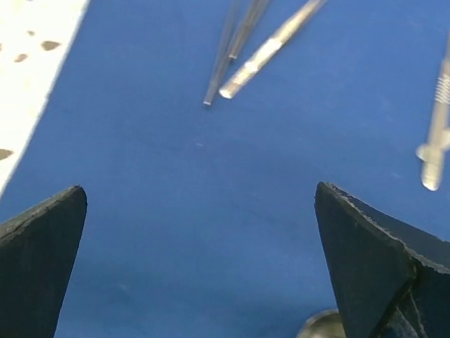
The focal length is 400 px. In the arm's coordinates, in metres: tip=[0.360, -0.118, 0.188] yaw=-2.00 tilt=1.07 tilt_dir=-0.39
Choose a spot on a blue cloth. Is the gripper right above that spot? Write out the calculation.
Blue cloth: at (202, 268)
Spot straight below the gripper: (226, 208)
Error right in the image ≈ -0.019 m
Error up in the image ≈ -0.045 m
Image right, in the arm's axes = (cos(yaw), sin(yaw)) = (cos(-2.00), sin(-2.00)) = (-0.416, -0.909)
Image up, in the arm's axes = (-sin(yaw), cos(yaw)) = (0.909, -0.416)
Move = error right × image right + error up × image up = -0.019 × (-0.416, -0.909) + (-0.045) × (0.909, -0.416) = (-0.033, 0.036) m
Goal = tip + move = (0.360, -0.118) + (-0.033, 0.036) = (0.327, -0.082) m
Length of the move = √((-0.033)² + 0.036²) = 0.049 m
Lined up (within 0.02 m)? 0.049 ≥ 0.02, so no
